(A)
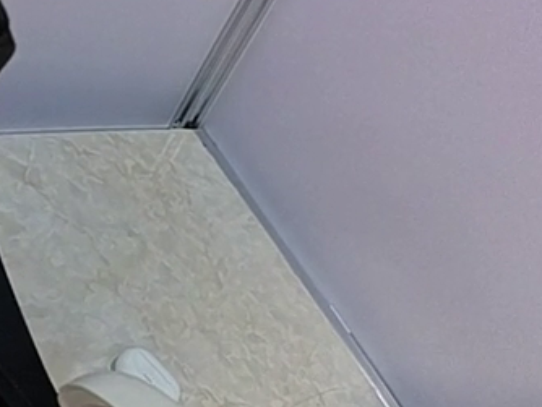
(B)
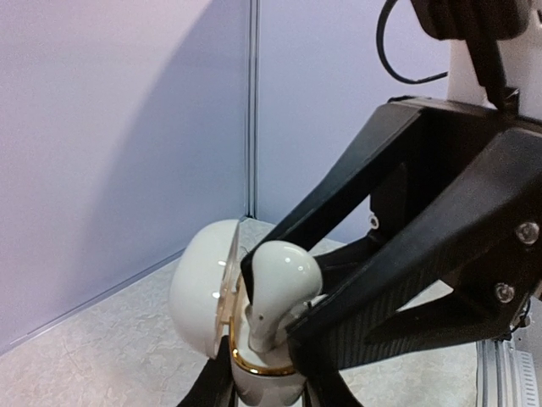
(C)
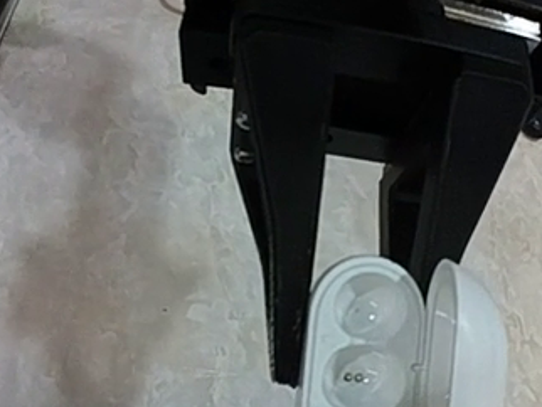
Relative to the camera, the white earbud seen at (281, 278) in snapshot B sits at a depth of 6.3 cm.
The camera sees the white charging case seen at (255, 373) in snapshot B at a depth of 6.0 cm.
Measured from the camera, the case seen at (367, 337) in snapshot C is 11.1 cm away.
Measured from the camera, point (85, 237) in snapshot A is 55.9 cm away.
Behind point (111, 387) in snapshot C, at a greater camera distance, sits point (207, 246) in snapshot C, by 6.1 cm.
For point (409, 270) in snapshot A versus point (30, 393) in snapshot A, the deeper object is point (409, 270) in snapshot A.
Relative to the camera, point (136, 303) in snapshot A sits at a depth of 53.8 cm.
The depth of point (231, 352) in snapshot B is 6.5 cm.
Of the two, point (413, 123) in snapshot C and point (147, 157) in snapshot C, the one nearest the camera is point (413, 123) in snapshot C.
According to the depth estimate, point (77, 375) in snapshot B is 33.1 cm from the camera.
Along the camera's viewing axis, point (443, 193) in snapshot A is 60.7 cm out.
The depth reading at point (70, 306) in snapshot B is 48.3 cm.
